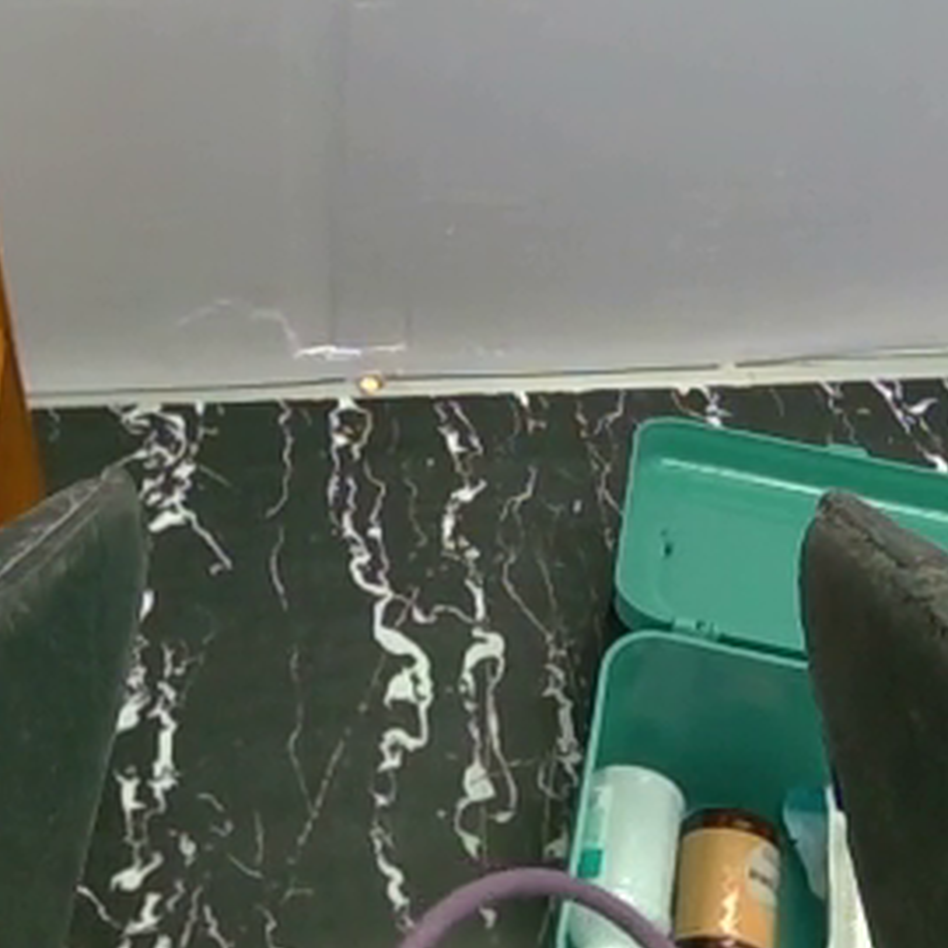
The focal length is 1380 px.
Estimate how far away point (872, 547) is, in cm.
12.3
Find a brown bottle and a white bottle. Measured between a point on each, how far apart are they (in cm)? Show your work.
Brown bottle: pixel (729, 848), depth ≈ 57.6 cm
White bottle: pixel (634, 806), depth ≈ 58.5 cm
Gap across the image ≈ 4.1 cm
Depth gap = 58.5 - 57.6 = 0.9 cm
Straight-line distance = √(gap across the image² + depth gap²) = √(4.1² + 0.9²) = 4.2 cm
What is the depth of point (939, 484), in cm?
68.2
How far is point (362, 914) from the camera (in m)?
0.59
